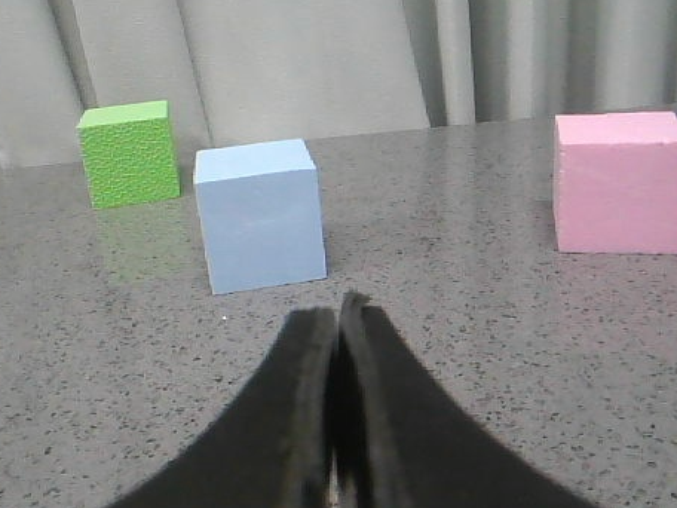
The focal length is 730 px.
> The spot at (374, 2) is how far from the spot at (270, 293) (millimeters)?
333 millimeters
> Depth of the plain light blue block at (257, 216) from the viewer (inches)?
14 inches
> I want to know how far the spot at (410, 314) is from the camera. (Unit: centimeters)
34 centimeters
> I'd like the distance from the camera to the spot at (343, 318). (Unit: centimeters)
12 centimeters
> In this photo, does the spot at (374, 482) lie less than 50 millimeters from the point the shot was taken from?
no
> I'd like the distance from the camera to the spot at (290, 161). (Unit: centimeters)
37 centimeters
